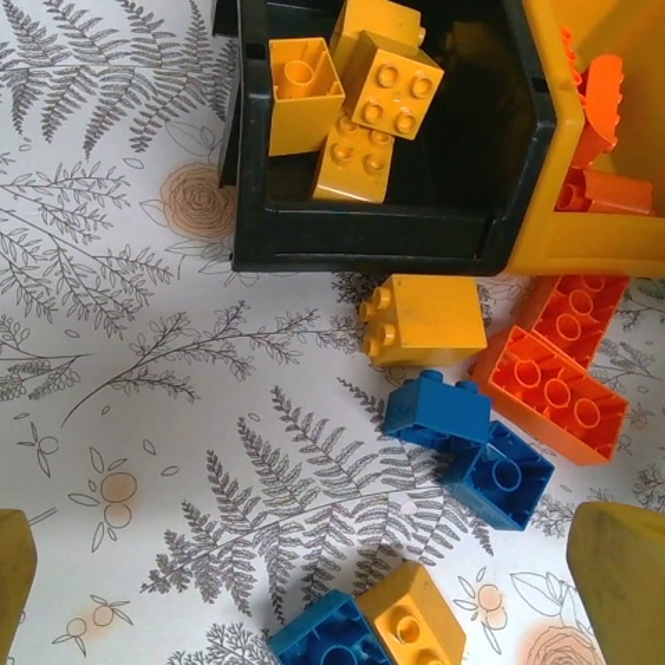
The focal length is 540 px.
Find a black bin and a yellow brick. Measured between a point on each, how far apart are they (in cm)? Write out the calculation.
Black bin: at (369, 238), depth ≈ 21.3 cm
Yellow brick: at (421, 319), depth ≈ 21.7 cm
Difference across the image ≈ 3.8 cm
Depth difference = 21.7 - 21.3 = 0.4 cm
Distance = √(difference across the image² + depth difference²) = √(3.8² + 0.4²) = 3.8 cm
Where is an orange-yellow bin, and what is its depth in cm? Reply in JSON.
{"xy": [625, 243], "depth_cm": 24.3}
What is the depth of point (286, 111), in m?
0.226
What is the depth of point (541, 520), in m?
0.236
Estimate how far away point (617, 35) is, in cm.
30.5
